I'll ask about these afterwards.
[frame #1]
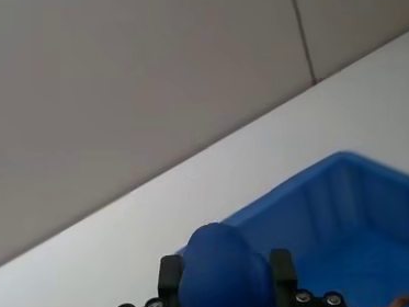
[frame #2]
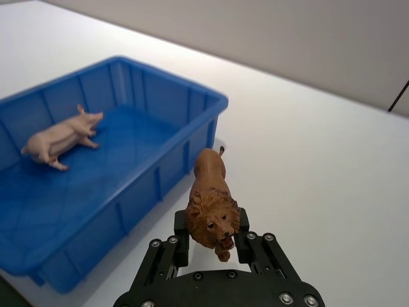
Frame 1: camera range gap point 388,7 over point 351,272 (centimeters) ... 35.5
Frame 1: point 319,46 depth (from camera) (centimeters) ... 64.8
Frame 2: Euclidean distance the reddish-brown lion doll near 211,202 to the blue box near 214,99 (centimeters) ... 16.1
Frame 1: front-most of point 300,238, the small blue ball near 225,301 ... small blue ball near 225,301
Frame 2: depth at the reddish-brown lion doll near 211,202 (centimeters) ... 15.4
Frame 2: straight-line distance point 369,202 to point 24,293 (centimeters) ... 34.0
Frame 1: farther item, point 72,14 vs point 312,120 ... point 312,120
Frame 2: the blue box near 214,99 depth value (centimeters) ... 28.7
